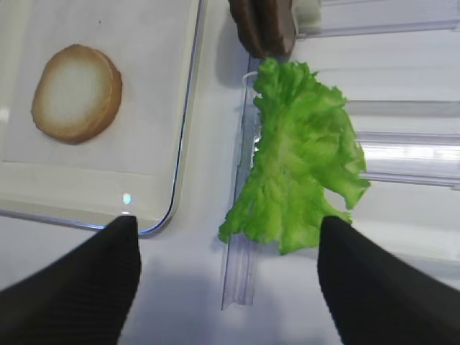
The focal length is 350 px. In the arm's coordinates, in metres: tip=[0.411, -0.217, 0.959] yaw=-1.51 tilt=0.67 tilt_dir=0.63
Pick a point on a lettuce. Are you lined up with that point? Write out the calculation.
Lettuce: pixel (309, 154)
Going straight down, the gripper lands at: (288, 230)
Offset right in the image ≈ 0.016 m
Offset up in the image ≈ 0.042 m
Image right, in the arm's axes = (cos(yaw), sin(yaw)) = (cos(-1.51), sin(-1.51)) = (0.061, -0.998)
Image up, in the arm's axes = (-sin(yaw), cos(yaw)) = (0.998, 0.061)
Move = offset right · image right + offset up · image up = 0.016 · (0.061, -0.998) + 0.042 · (0.998, 0.061) = (0.043, -0.013) m
Target = tip + move = (0.411, -0.217) + (0.043, -0.013) = (0.454, -0.230) m
Distance to move = √(0.043² + (-0.013)²) = 0.045 m
Lined up (within 0.02 m)? 0.045 ≥ 0.02, so no
